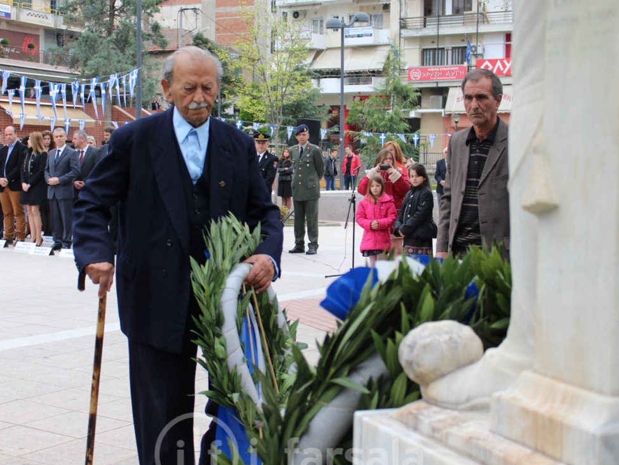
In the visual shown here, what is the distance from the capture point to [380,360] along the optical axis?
2516 mm

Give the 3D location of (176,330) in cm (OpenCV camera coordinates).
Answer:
(-54, 40, 345)

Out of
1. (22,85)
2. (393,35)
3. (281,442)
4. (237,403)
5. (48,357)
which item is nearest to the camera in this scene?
(281,442)

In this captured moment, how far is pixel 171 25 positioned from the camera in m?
66.0

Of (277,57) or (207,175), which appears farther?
(277,57)

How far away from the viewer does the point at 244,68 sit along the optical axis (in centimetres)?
5191

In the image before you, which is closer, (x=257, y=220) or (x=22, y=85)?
(x=257, y=220)

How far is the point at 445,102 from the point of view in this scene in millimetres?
49805

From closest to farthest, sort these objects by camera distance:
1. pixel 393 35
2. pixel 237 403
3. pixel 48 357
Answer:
pixel 237 403 → pixel 48 357 → pixel 393 35

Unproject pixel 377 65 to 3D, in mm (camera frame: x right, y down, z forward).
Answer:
(4185, -10354, 53264)

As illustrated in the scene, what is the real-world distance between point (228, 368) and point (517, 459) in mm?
1458

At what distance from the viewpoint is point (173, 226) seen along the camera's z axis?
3501mm

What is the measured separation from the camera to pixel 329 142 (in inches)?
1990

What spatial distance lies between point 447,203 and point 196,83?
2.27 meters

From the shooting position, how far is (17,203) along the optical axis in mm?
15629

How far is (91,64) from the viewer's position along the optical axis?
44722 millimetres

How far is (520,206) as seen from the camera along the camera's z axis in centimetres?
216

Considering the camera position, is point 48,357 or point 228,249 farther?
point 48,357

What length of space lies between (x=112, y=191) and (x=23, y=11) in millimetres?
52401

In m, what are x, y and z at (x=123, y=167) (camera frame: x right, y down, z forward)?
(-0.79, -0.27, 3.62)

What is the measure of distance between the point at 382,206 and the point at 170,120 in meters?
6.16

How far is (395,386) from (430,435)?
267mm

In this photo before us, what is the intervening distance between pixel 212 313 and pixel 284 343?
0.44 m
